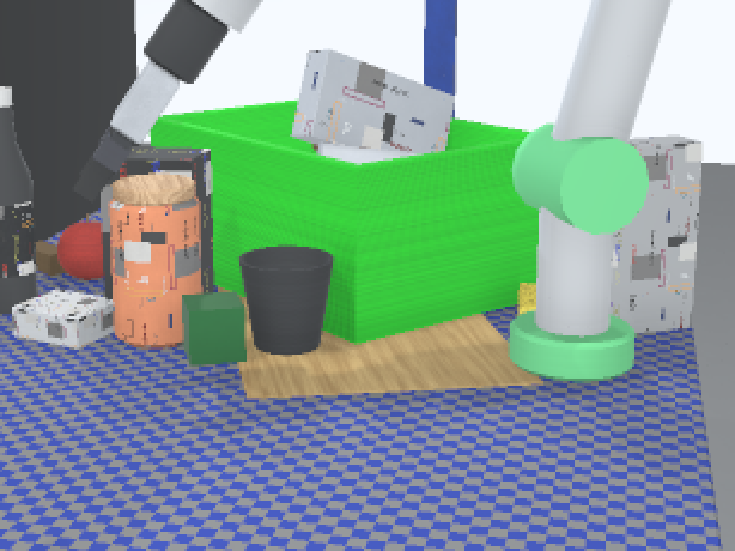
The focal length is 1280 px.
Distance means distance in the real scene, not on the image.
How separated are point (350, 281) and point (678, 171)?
324 millimetres

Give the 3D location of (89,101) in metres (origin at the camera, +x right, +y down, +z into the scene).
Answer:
(-0.431, -0.270, 1.949)

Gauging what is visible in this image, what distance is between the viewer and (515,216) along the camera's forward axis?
1.314m

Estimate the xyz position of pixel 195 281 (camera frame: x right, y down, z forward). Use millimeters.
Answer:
(-163, 6, 1203)

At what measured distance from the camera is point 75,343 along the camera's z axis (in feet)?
3.921

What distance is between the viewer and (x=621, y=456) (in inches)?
38.93

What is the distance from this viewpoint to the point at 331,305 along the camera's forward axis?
48.59 inches

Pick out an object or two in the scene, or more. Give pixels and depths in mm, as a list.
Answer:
- box (369, 106): 1351 mm
- bottle (3, 212): 1264 mm
- jar (154, 257): 1170 mm

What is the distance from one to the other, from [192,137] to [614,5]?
50.3cm

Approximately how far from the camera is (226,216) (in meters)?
1.356

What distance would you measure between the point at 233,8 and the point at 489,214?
434mm

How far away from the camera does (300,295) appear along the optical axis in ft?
3.805

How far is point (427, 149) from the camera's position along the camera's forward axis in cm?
140.7

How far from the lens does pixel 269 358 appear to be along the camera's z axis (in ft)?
3.853
